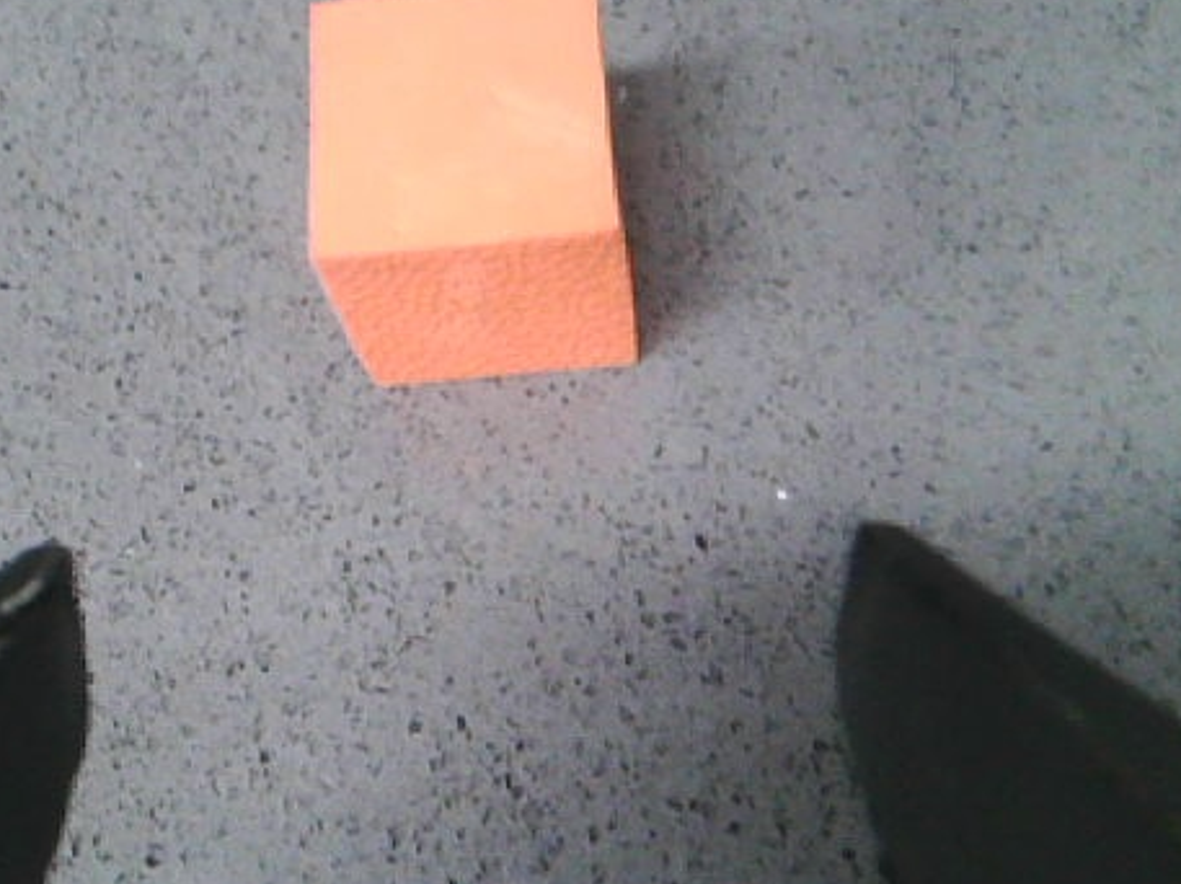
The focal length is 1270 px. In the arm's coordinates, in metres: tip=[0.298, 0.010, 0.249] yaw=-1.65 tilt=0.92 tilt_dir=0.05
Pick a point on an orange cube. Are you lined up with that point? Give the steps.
Orange cube: pixel (469, 236)
Where the gripper would land if lowered vertically: (615, 849)
Error right in the picture ≈ -0.015 m
Error up in the picture ≈ 0.095 m
Picture right, in the arm's axes = (cos(yaw), sin(yaw)) = (cos(-1.65), sin(-1.65)) = (-0.079, -0.997)
Picture up, in the arm's axes = (-sin(yaw), cos(yaw)) = (0.997, -0.079)
Move = error right × picture right + error up × picture up = -0.015 × (-0.079, -0.997) + 0.095 × (0.997, -0.079) = (0.096, 0.007) m
New position = tip + move = (0.298, 0.010) + (0.096, 0.007) = (0.394, 0.017) m
Length of the move = √(0.096² + 0.007²) = 0.096 m
Lined up (within 0.02 m)? 0.096 ≥ 0.02, so no
